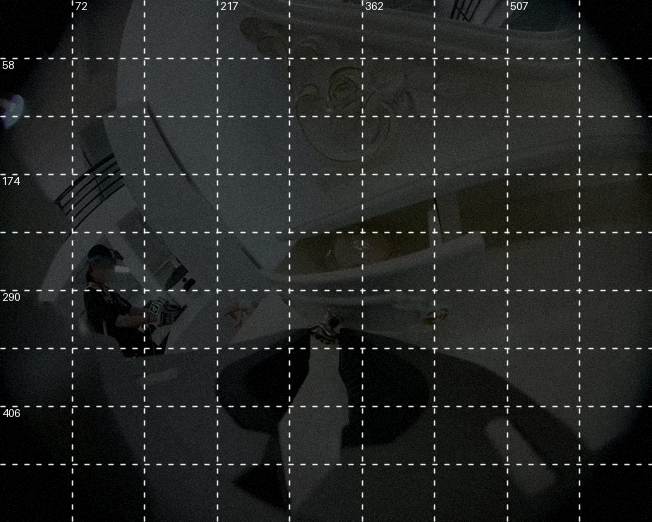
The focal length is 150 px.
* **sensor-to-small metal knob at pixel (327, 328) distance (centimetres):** 11
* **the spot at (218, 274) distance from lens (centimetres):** 64
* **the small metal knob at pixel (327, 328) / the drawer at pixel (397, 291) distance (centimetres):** 6
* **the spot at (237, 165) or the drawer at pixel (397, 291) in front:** drawer at pixel (397, 291)
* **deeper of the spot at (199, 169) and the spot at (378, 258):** spot at (199, 169)
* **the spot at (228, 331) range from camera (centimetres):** 63
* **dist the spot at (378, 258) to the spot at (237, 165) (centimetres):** 48
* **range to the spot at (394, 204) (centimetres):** 9
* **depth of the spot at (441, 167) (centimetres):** 7
